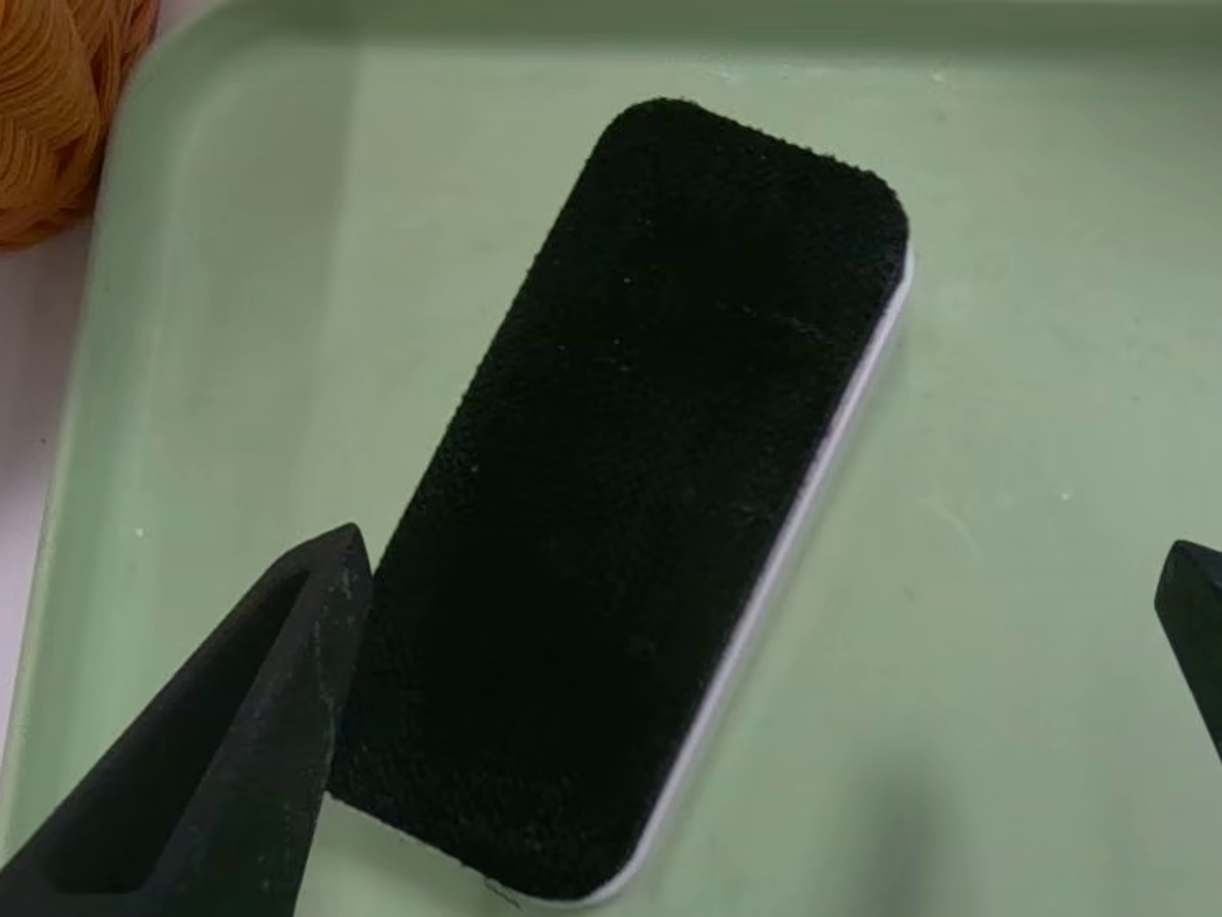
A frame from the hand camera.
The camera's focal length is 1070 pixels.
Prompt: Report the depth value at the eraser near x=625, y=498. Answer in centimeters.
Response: 16.8

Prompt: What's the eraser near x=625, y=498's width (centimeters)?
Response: 5.8

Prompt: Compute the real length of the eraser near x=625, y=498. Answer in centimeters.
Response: 12.7

